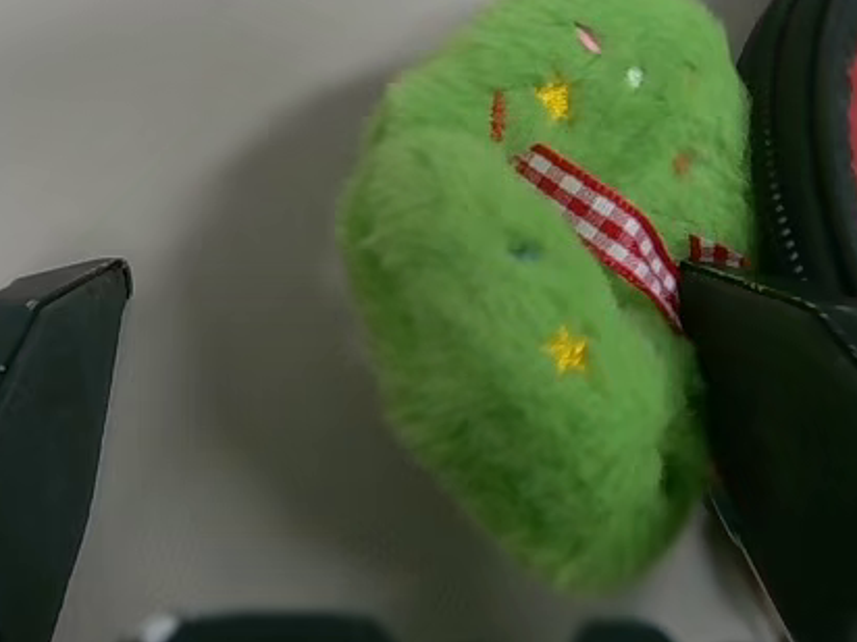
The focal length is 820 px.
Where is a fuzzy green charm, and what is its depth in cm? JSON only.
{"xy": [541, 266], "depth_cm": 8.4}
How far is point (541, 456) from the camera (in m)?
0.078
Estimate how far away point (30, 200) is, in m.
0.110
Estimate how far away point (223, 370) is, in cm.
10.2
